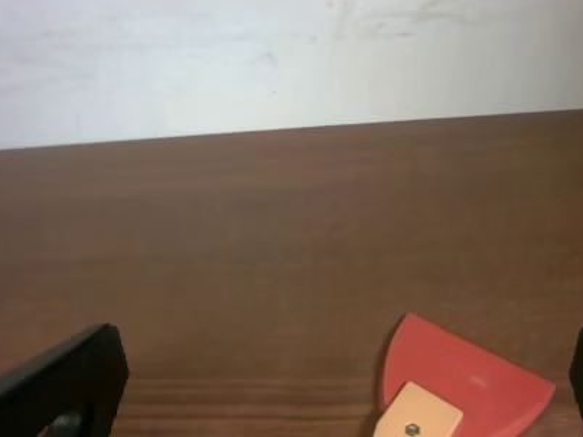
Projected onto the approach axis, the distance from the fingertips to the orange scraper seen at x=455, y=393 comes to 4.5 inches.
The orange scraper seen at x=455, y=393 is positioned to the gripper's right.
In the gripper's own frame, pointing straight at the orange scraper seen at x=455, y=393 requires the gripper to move down.
